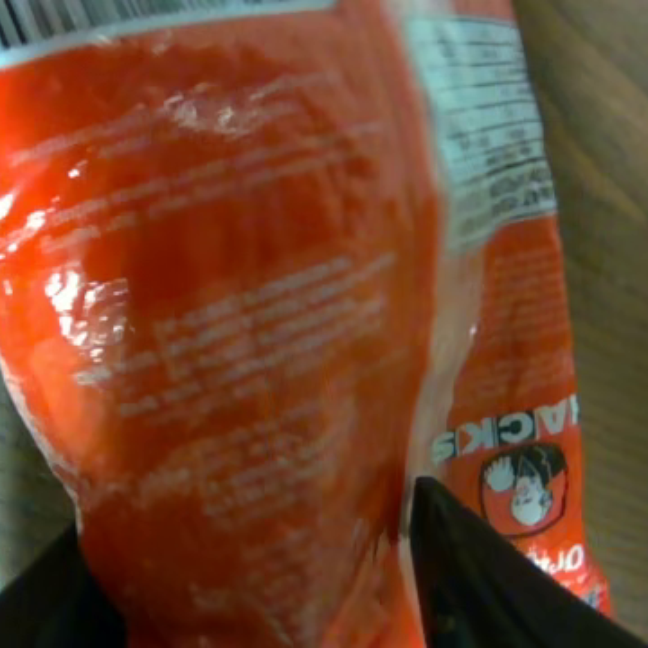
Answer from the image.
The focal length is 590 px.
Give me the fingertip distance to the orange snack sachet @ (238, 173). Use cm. Close to 5.9 centimeters.
